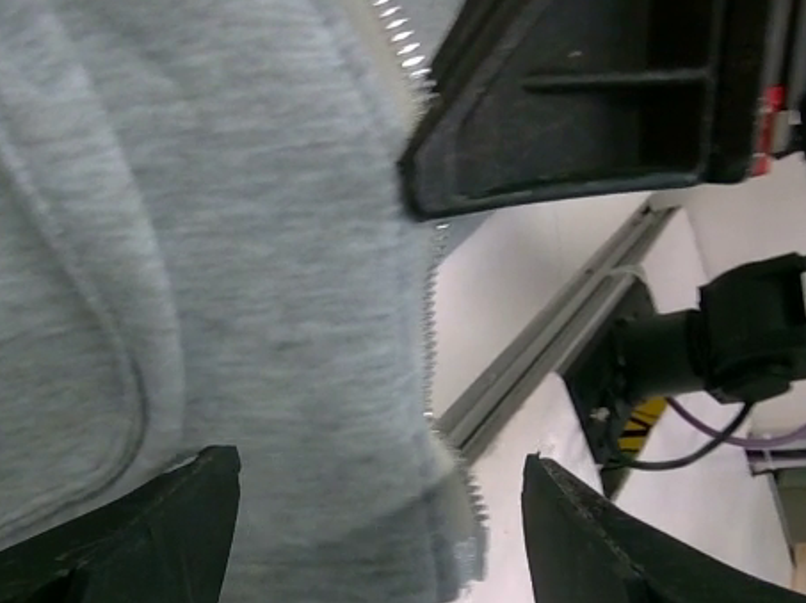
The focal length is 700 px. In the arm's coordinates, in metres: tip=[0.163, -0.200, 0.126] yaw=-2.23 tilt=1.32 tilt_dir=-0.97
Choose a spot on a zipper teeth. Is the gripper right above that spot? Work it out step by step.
Zipper teeth: at (406, 52)
Where the gripper would land: (375, 467)
Error right in the picture ≈ -0.029 m (as if seen from straight overhead; perspective puts the point's pixel right of the landing spot)
Error up in the picture ≈ 0.069 m
Picture right, in the arm's axes = (cos(yaw), sin(yaw)) = (cos(-2.23), sin(-2.23)) = (-0.612, -0.790)
Picture up, in the arm's axes = (-sin(yaw), cos(yaw)) = (0.790, -0.612)
Move = error right × picture right + error up × picture up = -0.029 × (-0.612, -0.790) + 0.069 × (0.790, -0.612) = (0.072, -0.019) m
New position = tip + move = (0.163, -0.200) + (0.072, -0.019) = (0.235, -0.219) m
Length of the move = √(0.072² + (-0.019)²) = 0.074 m
Lined up (within 0.02 m)? 0.074 ≥ 0.02, so no
